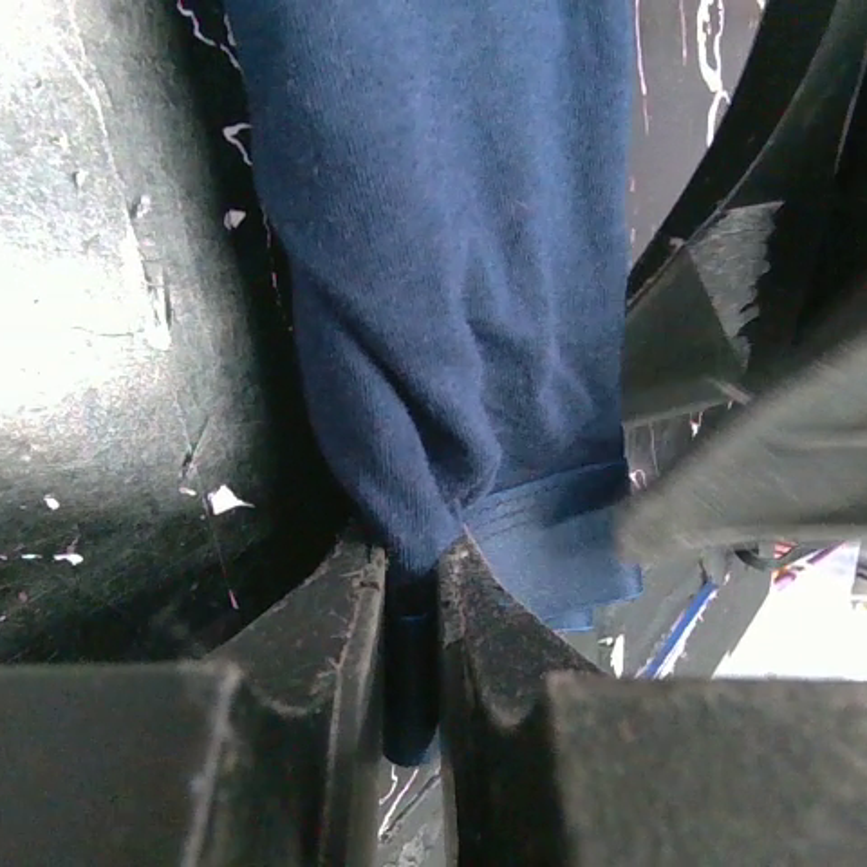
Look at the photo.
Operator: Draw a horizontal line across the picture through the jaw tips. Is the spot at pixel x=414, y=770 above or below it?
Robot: below
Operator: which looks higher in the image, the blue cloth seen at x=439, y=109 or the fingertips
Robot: the blue cloth seen at x=439, y=109
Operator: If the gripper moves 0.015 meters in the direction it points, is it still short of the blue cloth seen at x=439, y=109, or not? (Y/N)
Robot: Y
